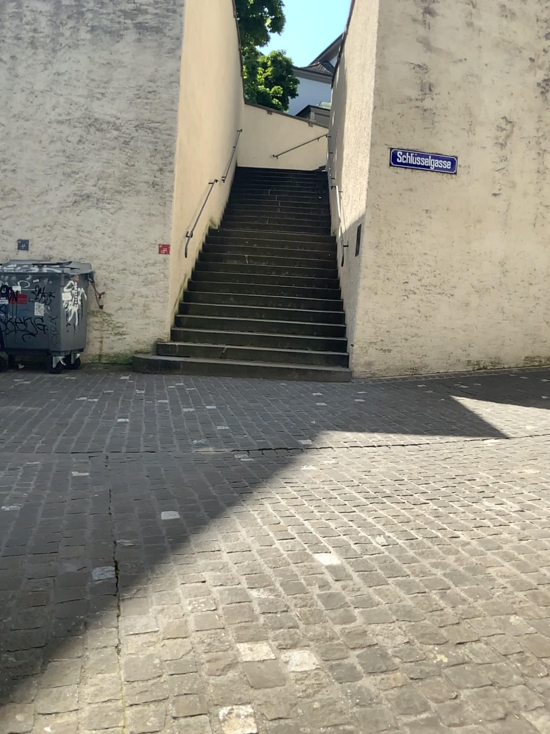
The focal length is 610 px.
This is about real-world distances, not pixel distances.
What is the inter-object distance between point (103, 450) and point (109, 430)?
614 mm

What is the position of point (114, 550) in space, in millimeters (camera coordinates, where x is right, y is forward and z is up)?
(-627, 2359, -719)

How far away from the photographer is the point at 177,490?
320 centimetres

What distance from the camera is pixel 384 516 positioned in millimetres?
2898

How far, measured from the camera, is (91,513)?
2.78 m

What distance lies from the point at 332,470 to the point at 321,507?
2.39 ft

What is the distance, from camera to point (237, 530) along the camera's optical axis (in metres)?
2.64

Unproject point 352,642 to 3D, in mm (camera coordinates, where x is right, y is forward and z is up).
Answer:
(227, 1816, -828)

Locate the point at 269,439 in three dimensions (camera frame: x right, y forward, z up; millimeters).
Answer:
(-52, 4551, -552)

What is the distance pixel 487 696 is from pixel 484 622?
387 mm

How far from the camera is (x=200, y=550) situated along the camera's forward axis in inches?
94.6

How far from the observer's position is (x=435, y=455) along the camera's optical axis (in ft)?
13.5

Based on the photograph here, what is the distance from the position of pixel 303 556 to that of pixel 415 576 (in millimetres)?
432

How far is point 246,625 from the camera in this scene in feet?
6.14

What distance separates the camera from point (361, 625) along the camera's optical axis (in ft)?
6.27

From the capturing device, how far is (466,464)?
3.87 metres

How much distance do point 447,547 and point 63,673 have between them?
62.5 inches

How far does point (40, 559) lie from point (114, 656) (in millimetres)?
741
